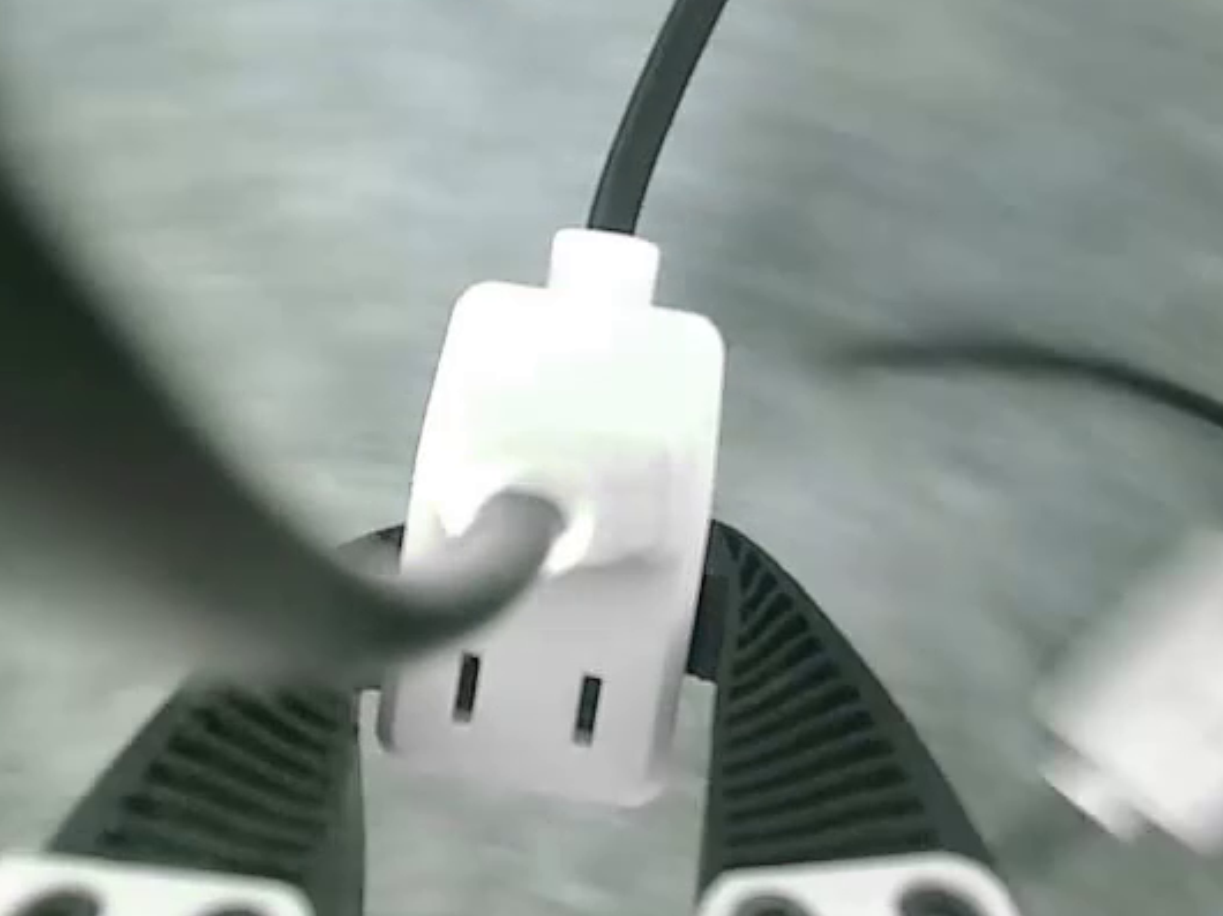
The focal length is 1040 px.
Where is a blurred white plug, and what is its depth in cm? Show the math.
Pixel: (1173, 723)
Opposite edges: (1175, 547), (1175, 838)
Size in pixels = 838 - 547 = 291 px
Physical size ≈ 5.2 cm
Distance = focal length × physical size / size in pixels = 1040 × 5.2 / 291 = 18.6 cm
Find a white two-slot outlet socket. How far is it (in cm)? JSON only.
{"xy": [578, 416], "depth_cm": 11.0}
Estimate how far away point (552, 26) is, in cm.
18.5
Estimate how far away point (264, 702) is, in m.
0.094
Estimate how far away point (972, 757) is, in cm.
20.3
